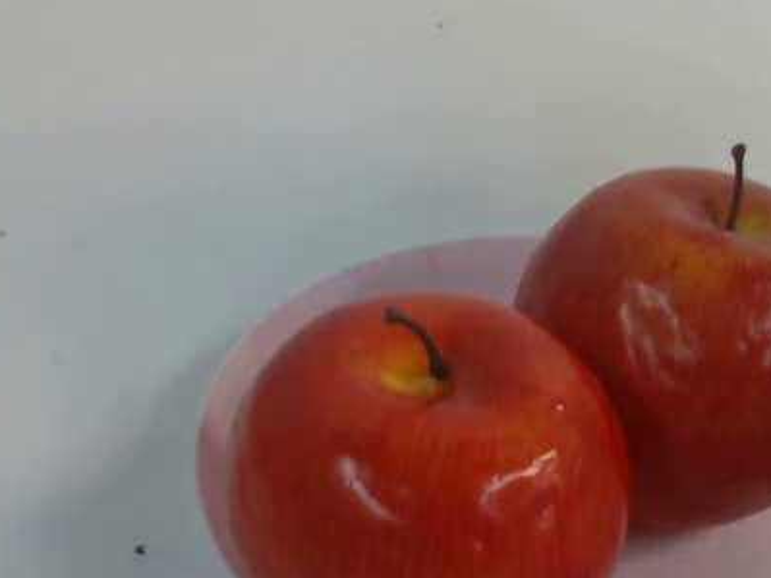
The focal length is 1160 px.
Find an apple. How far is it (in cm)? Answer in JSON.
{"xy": [431, 474], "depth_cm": 20.1}
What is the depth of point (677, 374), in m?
0.231
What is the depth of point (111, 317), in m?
0.356
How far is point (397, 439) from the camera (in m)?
0.205
